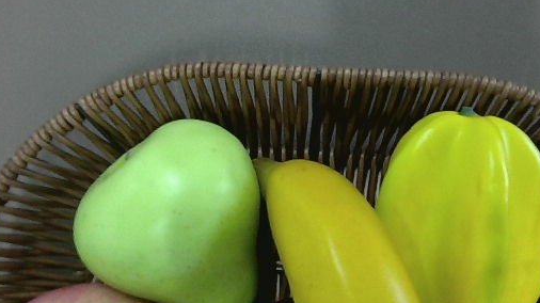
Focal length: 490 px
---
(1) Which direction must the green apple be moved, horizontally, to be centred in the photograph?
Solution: right
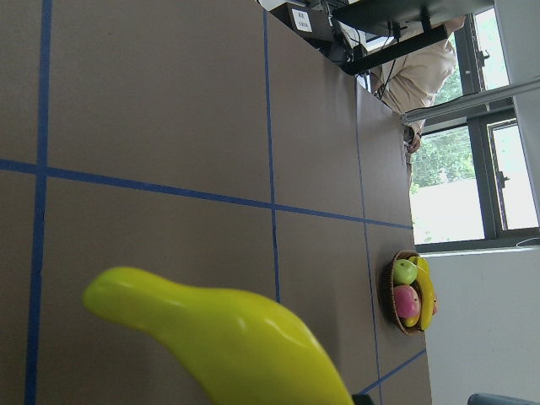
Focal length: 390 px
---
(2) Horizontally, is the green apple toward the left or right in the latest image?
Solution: right
